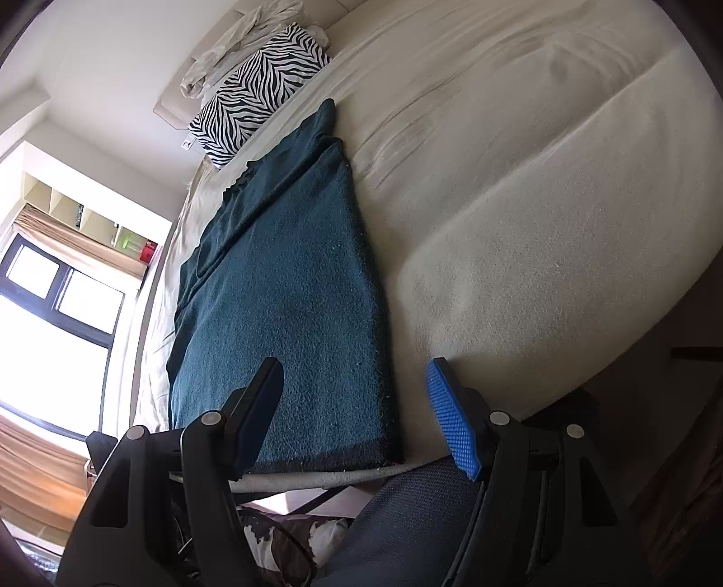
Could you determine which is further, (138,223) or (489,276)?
(138,223)

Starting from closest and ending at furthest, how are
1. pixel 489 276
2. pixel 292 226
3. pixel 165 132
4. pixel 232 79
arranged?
pixel 489 276, pixel 292 226, pixel 232 79, pixel 165 132

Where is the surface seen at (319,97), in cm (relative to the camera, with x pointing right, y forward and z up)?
(-7.2, 49.7, 41.7)

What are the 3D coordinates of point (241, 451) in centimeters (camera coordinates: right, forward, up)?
(-3.3, 6.8, -4.8)

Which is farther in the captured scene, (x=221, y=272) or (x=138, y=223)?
(x=138, y=223)

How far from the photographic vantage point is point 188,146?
175.9 cm

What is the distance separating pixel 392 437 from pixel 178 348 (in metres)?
0.478

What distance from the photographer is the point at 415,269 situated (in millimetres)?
181

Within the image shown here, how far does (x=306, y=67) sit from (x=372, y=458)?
3.257 ft

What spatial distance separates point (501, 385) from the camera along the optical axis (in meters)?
0.112

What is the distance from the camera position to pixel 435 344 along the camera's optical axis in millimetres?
147

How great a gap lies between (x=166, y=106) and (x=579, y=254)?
2374mm

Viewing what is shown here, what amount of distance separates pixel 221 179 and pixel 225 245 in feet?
1.607

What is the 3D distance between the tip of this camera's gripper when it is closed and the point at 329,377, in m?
0.069

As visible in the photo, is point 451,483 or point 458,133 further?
point 458,133

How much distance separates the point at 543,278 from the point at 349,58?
0.665 meters

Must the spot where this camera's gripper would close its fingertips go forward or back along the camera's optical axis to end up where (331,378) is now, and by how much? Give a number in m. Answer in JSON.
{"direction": "forward", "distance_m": 0.059}

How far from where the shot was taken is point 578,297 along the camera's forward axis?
9.7 centimetres

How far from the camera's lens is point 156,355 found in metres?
0.576

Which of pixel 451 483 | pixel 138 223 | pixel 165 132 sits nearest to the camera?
pixel 451 483

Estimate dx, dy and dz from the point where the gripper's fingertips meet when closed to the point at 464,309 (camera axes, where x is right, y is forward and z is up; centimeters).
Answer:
(5.9, 1.3, 2.6)

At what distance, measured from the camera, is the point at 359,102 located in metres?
0.354

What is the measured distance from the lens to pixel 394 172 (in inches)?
9.47

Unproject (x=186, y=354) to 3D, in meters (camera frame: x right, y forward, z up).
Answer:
(-0.294, 0.421, -0.115)

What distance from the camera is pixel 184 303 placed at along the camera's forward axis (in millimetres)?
513

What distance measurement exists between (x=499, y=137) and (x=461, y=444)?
8.47 inches

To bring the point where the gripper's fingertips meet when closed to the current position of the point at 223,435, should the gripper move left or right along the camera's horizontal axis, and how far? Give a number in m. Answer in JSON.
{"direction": "left", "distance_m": 0.040}
